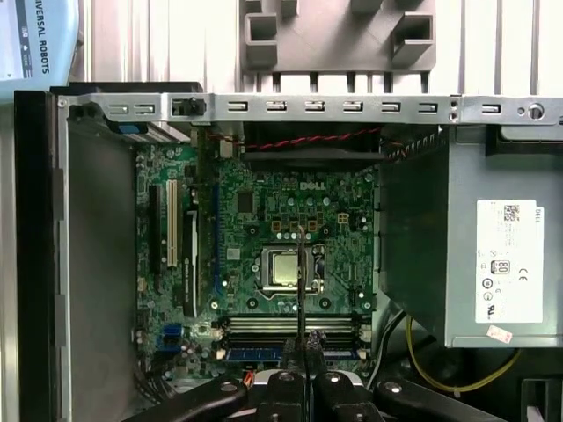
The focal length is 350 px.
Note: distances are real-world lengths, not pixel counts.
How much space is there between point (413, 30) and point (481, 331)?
286 millimetres

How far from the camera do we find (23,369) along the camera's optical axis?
0.667ft

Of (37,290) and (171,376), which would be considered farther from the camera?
(171,376)

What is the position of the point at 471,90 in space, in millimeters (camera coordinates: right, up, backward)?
(205, 134, -370)

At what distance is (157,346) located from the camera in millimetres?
357

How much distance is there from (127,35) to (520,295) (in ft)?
1.390

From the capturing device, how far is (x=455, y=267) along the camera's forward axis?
0.717 ft

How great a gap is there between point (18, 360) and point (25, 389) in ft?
0.060

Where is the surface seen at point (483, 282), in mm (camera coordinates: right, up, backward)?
(128, -42, -219)

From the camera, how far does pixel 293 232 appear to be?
1.162ft

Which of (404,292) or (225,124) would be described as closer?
(225,124)

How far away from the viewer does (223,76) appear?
0.369 metres

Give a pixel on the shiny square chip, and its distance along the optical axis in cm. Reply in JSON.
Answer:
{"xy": [281, 268], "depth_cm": 35.6}

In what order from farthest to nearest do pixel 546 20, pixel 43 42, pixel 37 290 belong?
pixel 546 20 → pixel 43 42 → pixel 37 290

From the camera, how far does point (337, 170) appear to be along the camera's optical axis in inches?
12.71

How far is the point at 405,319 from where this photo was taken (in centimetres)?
34.5

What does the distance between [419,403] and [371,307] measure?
0.876 ft

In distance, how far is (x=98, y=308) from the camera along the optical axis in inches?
10.68
